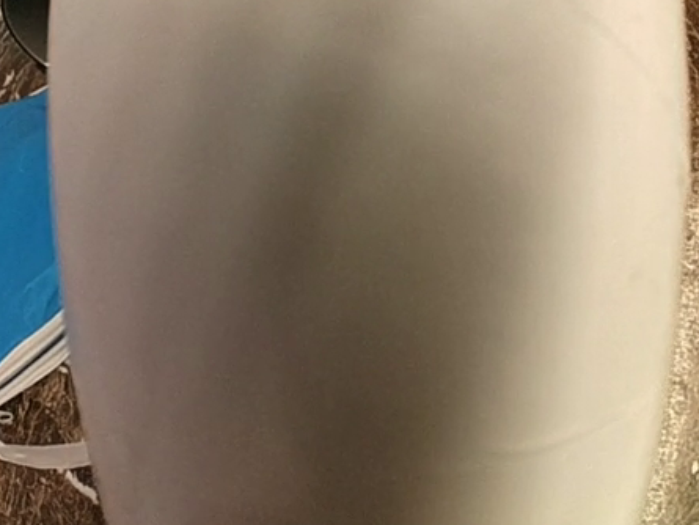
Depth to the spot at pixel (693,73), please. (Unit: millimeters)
223 millimeters
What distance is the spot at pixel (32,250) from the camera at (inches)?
9.9 inches
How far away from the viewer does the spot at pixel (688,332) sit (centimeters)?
19.3 centimeters
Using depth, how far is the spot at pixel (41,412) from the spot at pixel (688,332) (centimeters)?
32.2 centimeters
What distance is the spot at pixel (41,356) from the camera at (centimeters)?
24.8 centimeters
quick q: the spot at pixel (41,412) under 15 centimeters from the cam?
nope
